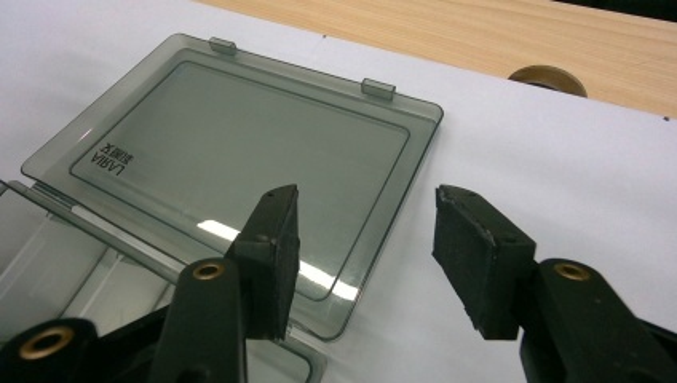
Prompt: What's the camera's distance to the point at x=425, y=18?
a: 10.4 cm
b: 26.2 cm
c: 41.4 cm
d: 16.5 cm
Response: b

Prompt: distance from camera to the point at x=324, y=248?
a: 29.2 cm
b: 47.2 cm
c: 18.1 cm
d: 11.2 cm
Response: c

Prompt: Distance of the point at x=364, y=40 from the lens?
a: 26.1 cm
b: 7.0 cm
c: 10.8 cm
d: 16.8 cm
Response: a

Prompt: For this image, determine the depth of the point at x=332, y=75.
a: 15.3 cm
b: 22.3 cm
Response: b

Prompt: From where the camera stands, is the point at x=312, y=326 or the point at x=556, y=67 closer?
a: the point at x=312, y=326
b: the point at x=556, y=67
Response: a

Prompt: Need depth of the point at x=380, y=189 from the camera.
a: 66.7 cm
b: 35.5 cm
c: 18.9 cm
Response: c

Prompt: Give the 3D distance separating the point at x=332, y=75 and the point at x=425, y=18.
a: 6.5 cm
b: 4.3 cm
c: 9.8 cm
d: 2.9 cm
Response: c

